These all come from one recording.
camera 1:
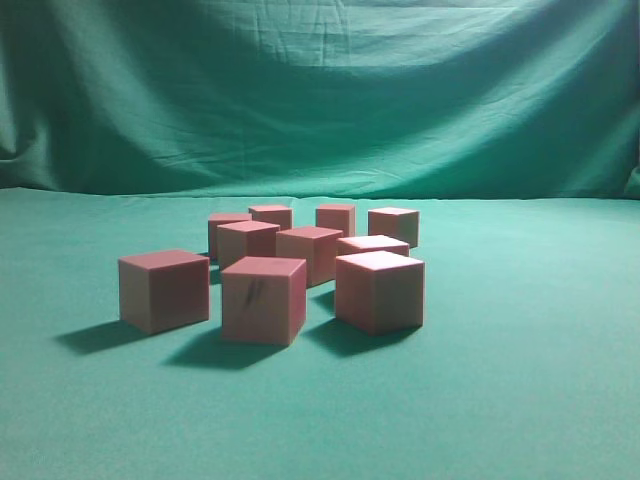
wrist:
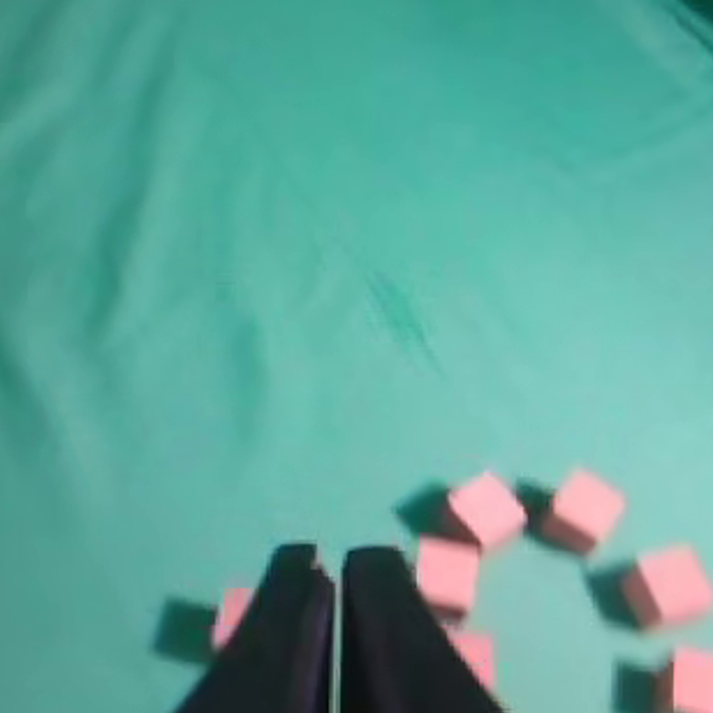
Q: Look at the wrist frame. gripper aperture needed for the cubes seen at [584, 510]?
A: 33 millimetres
